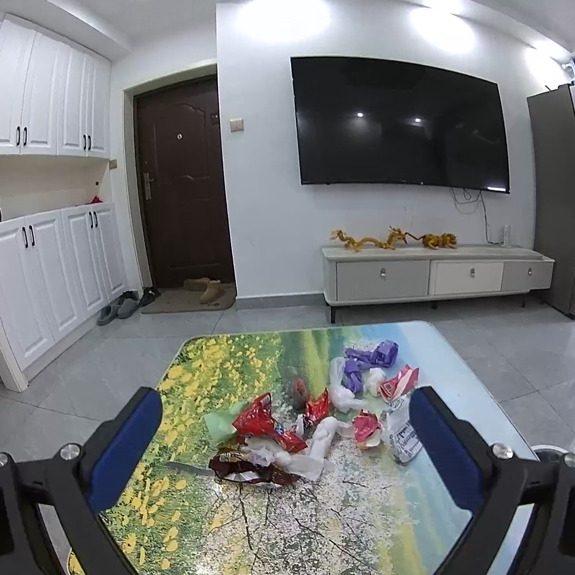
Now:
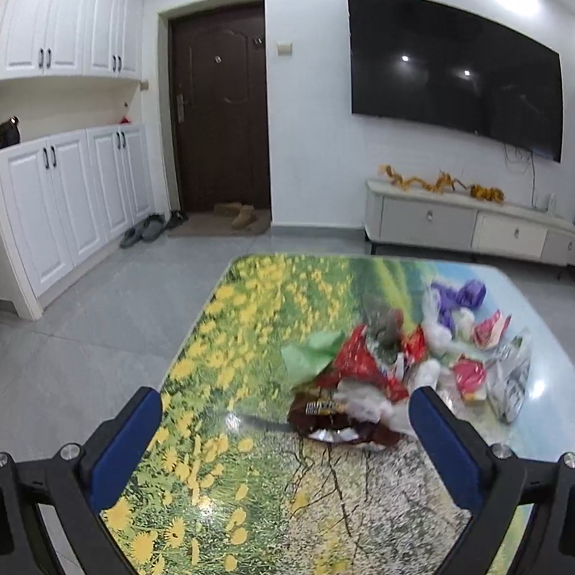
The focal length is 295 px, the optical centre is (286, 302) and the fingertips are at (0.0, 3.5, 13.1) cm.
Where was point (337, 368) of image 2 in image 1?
[240, 428]
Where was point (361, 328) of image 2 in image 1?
[263, 396]
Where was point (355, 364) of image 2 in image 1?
[254, 424]
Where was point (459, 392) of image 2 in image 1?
[356, 441]
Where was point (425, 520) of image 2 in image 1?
[313, 541]
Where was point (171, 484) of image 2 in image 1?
[128, 511]
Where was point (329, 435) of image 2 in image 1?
[236, 476]
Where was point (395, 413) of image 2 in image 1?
[293, 460]
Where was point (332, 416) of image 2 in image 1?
[239, 463]
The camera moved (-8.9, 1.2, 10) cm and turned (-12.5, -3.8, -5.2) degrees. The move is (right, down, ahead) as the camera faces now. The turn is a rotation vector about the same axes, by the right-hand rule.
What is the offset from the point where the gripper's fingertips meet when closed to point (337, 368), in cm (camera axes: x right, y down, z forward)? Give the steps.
Same point in image 1: (240, 428)
Lens distortion: too large to triangulate
Depth by eye ≈ 25.1 cm
Right of the camera ≈ 4.5 cm
Down from the camera ≈ 5.8 cm
From the fingertips = (right, down, depth) − fingertips = (4.5, 5.8, 25.1) − (0.0, 3.5, 13.1) = (4.5, 2.3, 12.0) cm
Would closing now pinch that exact spot? no
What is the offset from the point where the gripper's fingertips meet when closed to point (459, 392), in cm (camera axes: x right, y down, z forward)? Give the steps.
Same point in image 1: (356, 441)
Lens distortion: too large to triangulate
Depth by eye ≈ 28.1 cm
Right of the camera ≈ 19.6 cm
Down from the camera ≈ 10.2 cm
From the fingertips = (right, down, depth) − fingertips = (19.6, 10.2, 28.1) − (0.0, 3.5, 13.1) = (19.6, 6.7, 15.0) cm
Would closing now pinch that exact spot? no
